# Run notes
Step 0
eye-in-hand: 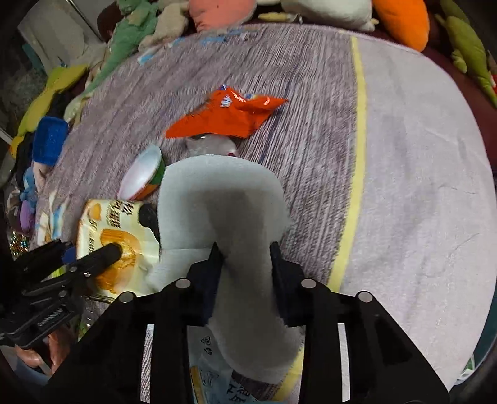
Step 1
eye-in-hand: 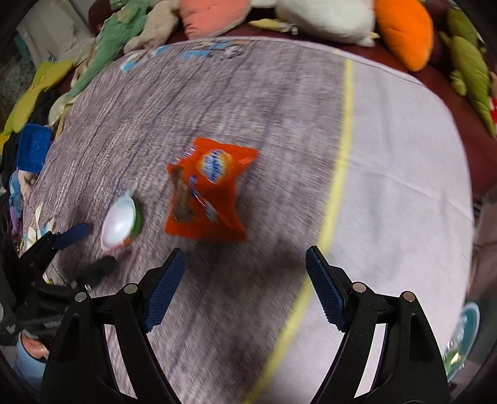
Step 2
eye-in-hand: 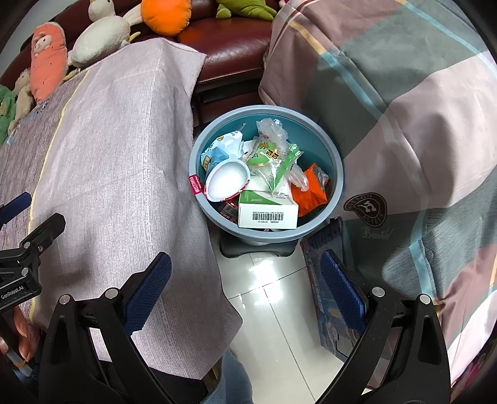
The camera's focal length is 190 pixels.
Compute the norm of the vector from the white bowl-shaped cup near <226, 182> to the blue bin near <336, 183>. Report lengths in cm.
16.2cm
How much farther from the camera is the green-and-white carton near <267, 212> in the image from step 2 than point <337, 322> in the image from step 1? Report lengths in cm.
16.0cm
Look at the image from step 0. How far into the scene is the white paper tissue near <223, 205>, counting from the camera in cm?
11.1cm
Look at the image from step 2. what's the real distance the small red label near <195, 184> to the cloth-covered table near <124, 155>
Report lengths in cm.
10.7cm
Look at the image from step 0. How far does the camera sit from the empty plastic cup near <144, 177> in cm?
16.4cm
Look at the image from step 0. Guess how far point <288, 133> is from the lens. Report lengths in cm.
17.0cm
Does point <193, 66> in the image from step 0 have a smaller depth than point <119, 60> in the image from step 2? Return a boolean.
True
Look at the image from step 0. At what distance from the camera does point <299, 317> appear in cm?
6.5cm
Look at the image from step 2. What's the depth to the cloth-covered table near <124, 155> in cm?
20.1cm
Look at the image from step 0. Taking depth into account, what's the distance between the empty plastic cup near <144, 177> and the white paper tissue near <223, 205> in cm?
10.2cm
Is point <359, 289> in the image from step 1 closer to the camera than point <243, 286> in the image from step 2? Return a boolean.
True
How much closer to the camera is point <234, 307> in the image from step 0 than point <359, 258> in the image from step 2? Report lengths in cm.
21.0cm
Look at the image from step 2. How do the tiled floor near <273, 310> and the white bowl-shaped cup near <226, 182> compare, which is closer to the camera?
The white bowl-shaped cup
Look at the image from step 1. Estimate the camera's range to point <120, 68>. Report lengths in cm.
31.9cm
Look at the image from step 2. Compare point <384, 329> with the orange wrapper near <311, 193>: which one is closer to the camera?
Point <384, 329>
